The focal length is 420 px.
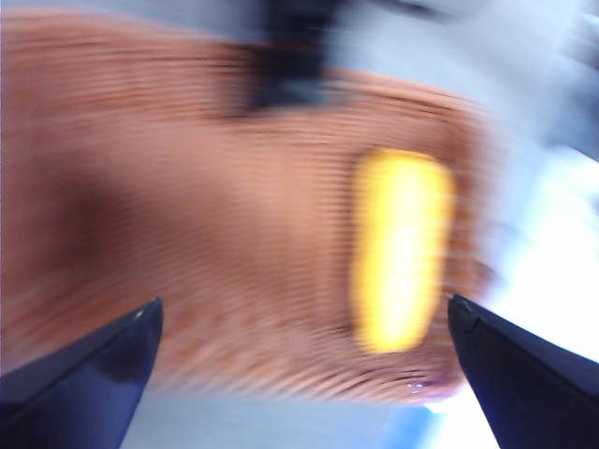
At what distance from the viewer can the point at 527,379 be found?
91mm

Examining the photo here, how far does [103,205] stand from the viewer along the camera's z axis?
0.253 meters

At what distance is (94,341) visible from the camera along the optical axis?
99mm

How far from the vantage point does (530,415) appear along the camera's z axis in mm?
91

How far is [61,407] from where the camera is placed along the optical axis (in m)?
0.082

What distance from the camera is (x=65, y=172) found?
0.245 metres

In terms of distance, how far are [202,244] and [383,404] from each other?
0.202m

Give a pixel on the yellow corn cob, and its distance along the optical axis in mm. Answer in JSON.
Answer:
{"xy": [401, 249], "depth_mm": 305}

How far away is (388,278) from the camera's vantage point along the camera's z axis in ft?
1.000

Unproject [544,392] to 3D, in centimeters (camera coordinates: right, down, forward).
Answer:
(4.8, 3.4, 8.6)

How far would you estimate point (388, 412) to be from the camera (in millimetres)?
350

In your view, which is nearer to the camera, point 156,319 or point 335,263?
point 156,319

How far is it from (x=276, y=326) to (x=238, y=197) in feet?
0.320

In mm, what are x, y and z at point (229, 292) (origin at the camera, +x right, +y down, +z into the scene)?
(-52, 45, 285)

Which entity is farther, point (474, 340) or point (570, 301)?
point (570, 301)

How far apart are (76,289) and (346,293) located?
0.575ft

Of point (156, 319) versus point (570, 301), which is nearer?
point (156, 319)

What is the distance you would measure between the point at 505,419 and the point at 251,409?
0.273 meters
